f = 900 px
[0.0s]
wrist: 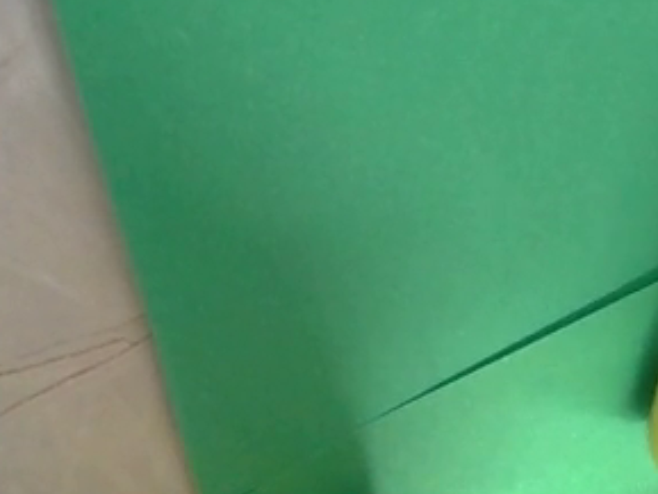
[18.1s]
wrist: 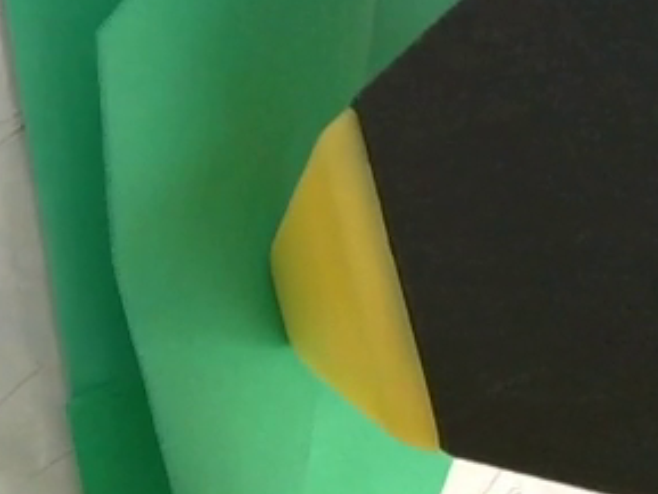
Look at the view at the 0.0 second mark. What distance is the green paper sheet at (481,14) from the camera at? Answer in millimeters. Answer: 78 mm.
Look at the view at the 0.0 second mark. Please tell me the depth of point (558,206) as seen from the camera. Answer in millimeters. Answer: 91 mm.
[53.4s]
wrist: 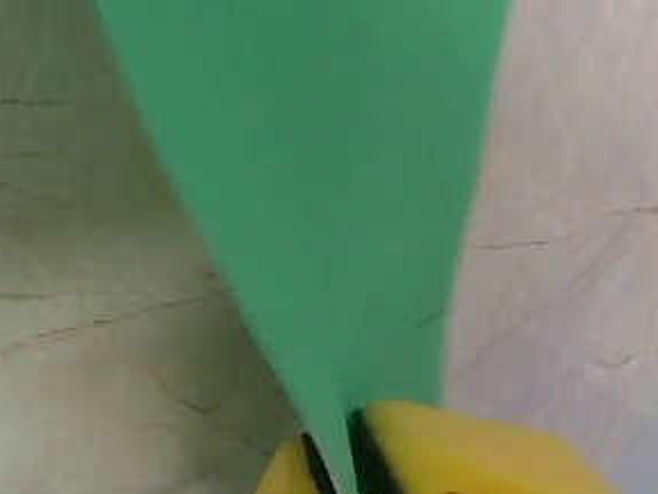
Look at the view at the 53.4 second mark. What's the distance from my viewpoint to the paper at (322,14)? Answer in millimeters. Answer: 125 mm.
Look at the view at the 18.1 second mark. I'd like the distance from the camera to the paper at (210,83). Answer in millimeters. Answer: 123 mm.
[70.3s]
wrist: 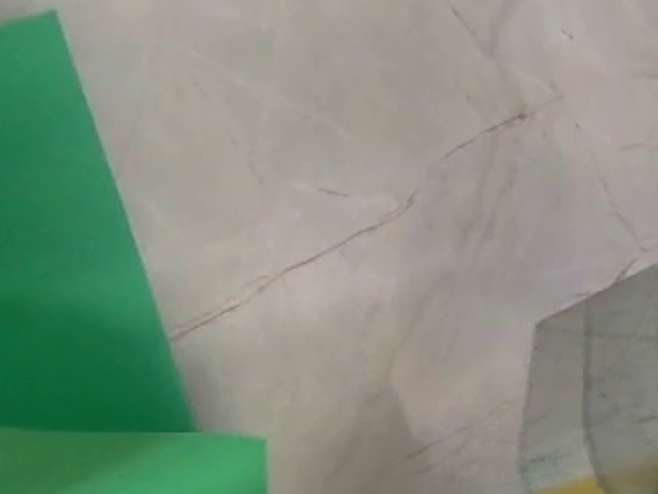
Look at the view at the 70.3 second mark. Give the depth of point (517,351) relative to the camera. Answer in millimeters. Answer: 198 mm.
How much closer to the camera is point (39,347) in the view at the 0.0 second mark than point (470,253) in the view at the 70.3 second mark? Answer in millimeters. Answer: 114 mm.
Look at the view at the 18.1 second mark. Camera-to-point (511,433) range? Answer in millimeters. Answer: 85 mm.
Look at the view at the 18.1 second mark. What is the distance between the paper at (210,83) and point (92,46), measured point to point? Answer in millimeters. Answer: 16 mm.
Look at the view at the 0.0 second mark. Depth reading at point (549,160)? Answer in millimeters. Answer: 88 mm.
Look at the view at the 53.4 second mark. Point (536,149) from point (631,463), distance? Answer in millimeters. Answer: 169 mm.
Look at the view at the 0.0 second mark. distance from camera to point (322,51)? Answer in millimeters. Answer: 72 mm.
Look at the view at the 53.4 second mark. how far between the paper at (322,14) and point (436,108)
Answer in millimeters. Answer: 32 mm.
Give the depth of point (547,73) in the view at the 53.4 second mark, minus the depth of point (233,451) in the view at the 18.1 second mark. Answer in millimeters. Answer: 39 mm.
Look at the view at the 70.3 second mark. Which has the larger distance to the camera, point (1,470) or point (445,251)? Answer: Point (445,251).
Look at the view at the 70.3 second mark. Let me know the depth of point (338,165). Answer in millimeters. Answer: 162 mm.
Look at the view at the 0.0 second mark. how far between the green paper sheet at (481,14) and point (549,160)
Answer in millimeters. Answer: 18 mm.
